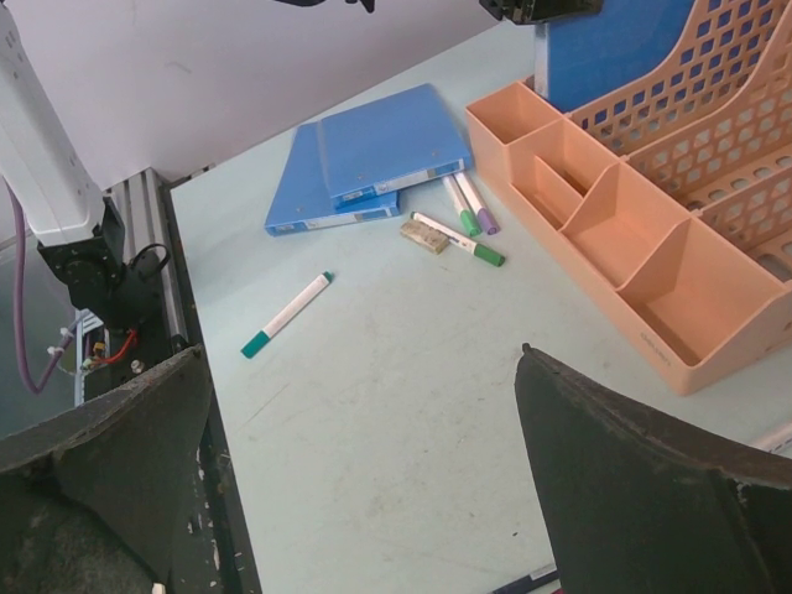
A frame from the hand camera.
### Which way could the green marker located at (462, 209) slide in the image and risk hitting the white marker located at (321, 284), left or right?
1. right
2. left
2

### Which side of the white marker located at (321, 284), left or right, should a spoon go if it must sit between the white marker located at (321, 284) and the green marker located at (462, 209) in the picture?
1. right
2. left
1

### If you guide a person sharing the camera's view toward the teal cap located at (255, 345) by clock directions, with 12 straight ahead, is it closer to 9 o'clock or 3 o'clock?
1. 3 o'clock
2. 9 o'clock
2

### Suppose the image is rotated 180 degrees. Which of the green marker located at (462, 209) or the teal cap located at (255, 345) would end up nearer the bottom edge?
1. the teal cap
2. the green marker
2

